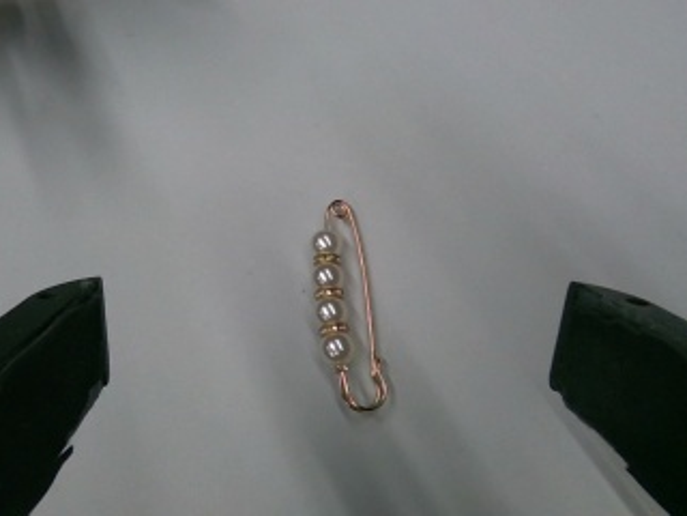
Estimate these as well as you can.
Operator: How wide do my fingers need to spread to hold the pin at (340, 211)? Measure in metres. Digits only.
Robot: 0.020
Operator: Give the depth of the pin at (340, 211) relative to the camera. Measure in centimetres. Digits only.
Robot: 17.9
